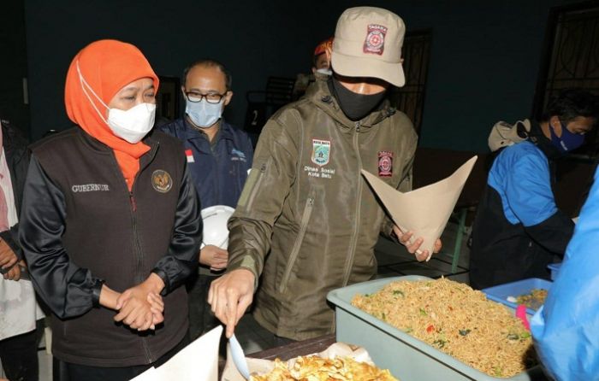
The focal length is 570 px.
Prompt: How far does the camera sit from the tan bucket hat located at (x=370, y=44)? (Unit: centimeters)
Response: 143.7 centimeters

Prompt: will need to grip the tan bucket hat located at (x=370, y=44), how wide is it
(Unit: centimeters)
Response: 21.5 centimeters

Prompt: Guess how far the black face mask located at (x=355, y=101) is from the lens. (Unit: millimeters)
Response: 1541 millimeters

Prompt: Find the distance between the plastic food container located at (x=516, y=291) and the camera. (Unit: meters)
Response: 1.705 meters

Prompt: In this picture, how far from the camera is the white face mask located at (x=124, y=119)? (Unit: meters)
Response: 1.601 meters

